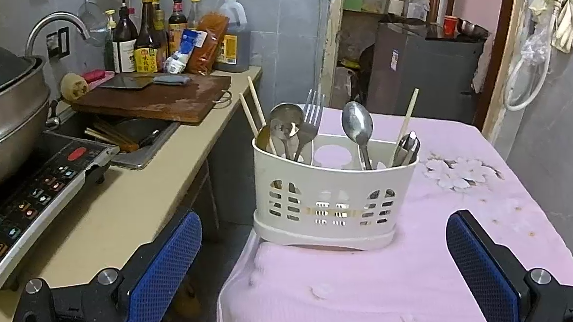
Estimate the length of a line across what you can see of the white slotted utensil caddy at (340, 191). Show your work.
Physical span ≈ 17.3 cm
Opposite edges: (256, 186), (404, 196)
Span in pixels = sqrt((404 - 256)^2 + (196 - 186)^2) = 148 px
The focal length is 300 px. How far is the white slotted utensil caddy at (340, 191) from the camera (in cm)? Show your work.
Distance = focal length * physical span / span in pixels = 300 * 17.3 / 148 = 35.1 cm
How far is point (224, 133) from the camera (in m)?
1.121
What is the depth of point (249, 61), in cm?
100.9
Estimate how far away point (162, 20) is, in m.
0.843
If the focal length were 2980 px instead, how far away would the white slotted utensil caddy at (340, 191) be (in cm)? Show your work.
Distance = focal length * physical span / span in pixels = 2980 * 17.3 / 148 = 348.3 cm
